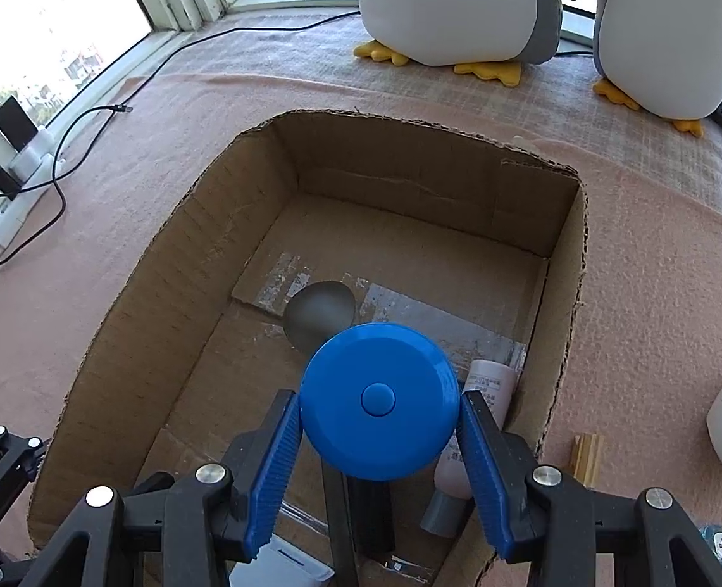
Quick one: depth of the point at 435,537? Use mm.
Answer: Depth: 137 millimetres.
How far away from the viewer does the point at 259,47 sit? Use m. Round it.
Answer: The depth is 0.37 metres.
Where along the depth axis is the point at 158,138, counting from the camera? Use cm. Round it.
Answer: Close to 32 centimetres.
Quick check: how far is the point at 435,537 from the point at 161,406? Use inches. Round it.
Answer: Around 6 inches, point to point.
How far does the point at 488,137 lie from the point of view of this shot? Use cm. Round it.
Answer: 24 centimetres.
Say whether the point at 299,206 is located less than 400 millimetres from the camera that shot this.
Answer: yes
